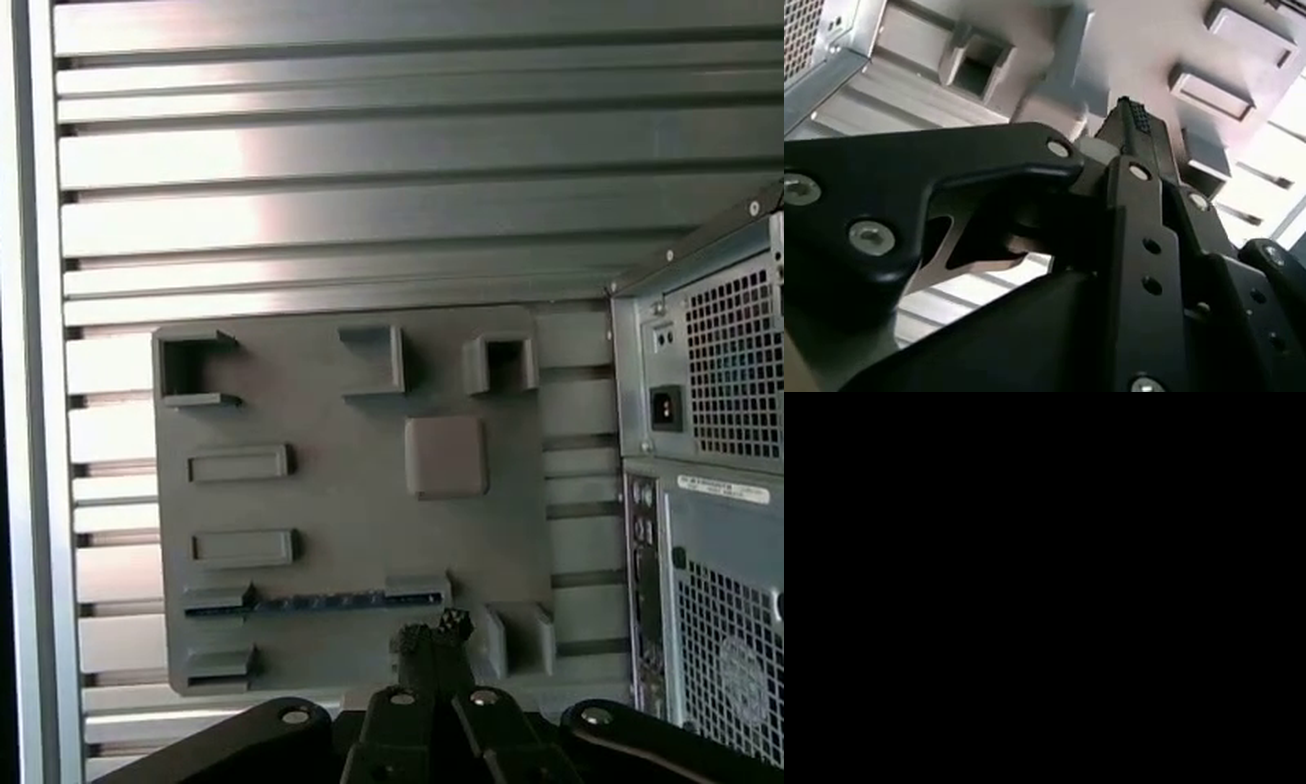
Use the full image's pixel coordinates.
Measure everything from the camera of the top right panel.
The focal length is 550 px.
I want to know how far the point at (1180, 94) is from the camera. Tell me briefly.
Answer:
I'd estimate 349 millimeters.
If I'm looking through this camera, how far away is the point at (945, 362)? Tell me briefly.
Answer:
The depth is 68 millimeters.
Which one is farther, camera-wise: the point at (831, 29) or the point at (1194, 177)? Tell me briefly.
Answer:
The point at (1194, 177), I'd say.
the point at (1266, 23) or the point at (1157, 364) nearer to camera
Tell me briefly.
Answer:
The point at (1157, 364) is closest.
How far into the scene is the point at (1236, 66), counting from the camera? Tell me briefly.
Answer:
Maybe 344 millimeters.
